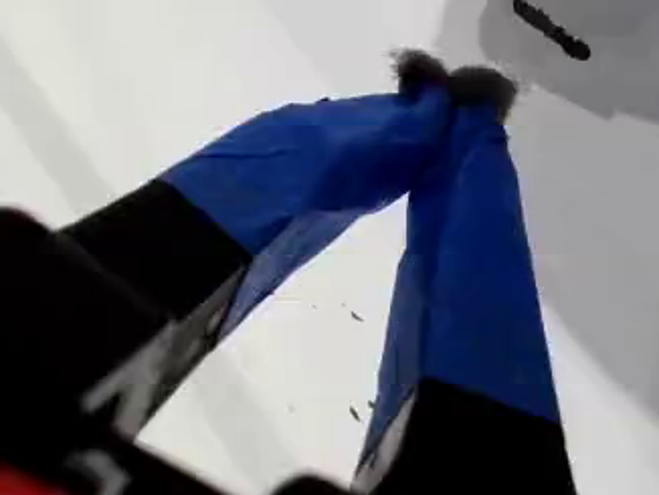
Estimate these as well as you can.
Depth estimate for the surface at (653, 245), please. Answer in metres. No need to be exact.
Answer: 0.15 metres.
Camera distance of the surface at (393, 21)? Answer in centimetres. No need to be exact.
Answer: 18 centimetres.
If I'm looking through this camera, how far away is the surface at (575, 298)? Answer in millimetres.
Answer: 169 millimetres.
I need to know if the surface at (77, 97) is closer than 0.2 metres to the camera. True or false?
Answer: False.
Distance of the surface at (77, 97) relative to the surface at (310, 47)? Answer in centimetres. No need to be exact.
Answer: 13 centimetres.
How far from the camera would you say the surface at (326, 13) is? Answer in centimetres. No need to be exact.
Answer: 19 centimetres.
